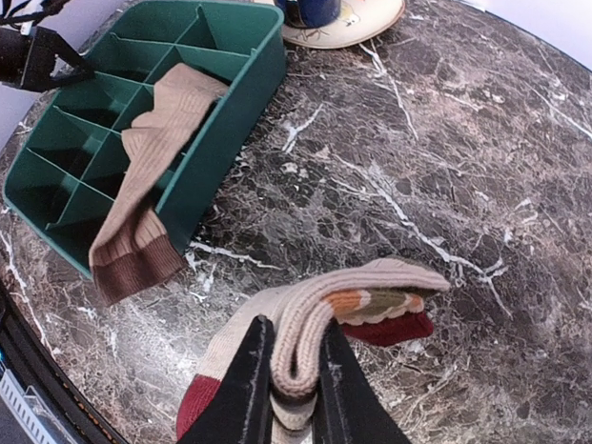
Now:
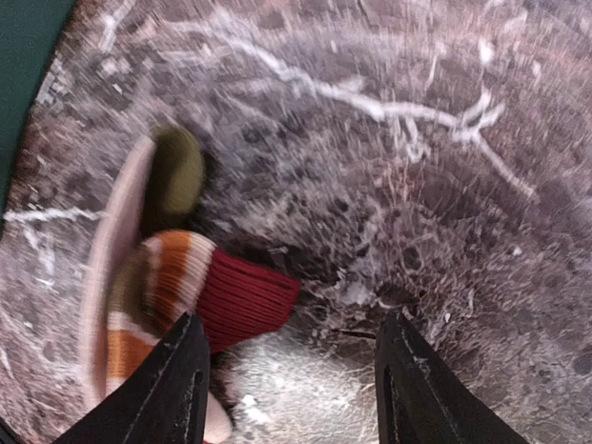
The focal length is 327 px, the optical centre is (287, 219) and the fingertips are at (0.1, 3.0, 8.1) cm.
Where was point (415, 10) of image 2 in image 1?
[478, 204]
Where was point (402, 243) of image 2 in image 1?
[442, 326]
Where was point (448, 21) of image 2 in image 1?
[493, 215]
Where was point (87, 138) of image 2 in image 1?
[268, 213]
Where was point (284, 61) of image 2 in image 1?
[407, 217]
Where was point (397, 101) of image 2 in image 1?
[456, 256]
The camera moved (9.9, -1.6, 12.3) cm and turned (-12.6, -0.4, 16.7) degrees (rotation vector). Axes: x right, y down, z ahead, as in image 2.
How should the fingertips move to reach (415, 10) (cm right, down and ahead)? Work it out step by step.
In image 1: (478, 204)
Lens distortion: too large to triangulate
Estimated depth ≈ 13.9 cm
Right of the camera ≈ 6.7 cm
Down from the camera ≈ -11.0 cm
From the fingertips = (right, down, depth) - fingertips = (6.7, -11.0, 13.9) - (0.1, 3.0, 8.1) = (6.6, -14.0, 5.8) cm
Between the fingers? no
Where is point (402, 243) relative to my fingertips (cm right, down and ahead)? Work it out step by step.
In image 1: (442, 326)
Lens distortion: too large to triangulate
Estimated depth ≈ 13.5 cm
Right of the camera ≈ 5.0 cm
Down from the camera ≈ 1.1 cm
From the fingertips = (right, down, depth) - fingertips = (5.0, 1.1, 13.5) - (0.1, 3.0, 8.1) = (4.9, -1.9, 5.4) cm
Between the fingers? no
